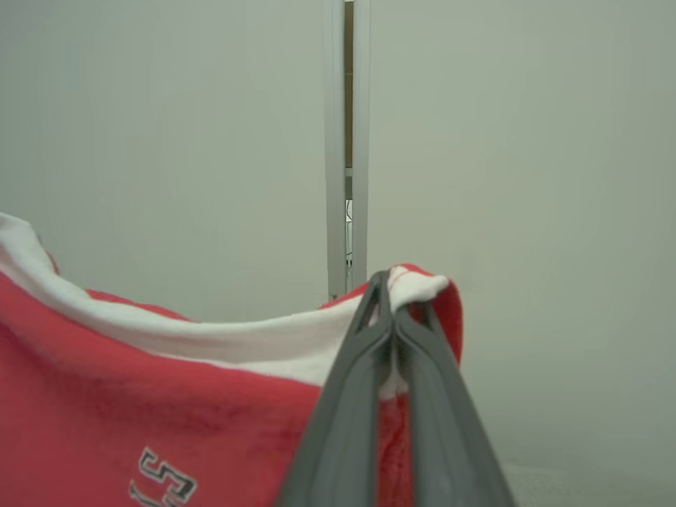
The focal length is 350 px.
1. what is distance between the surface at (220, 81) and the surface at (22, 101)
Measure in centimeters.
Approximately 51.5 centimeters
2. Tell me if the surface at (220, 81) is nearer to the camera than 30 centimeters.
No
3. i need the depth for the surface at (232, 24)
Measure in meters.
Approximately 0.684 meters
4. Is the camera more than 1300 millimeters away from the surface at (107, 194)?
No
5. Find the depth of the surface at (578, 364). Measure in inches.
Approximately 24.4 inches
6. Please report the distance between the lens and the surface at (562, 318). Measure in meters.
Approximately 0.613 meters
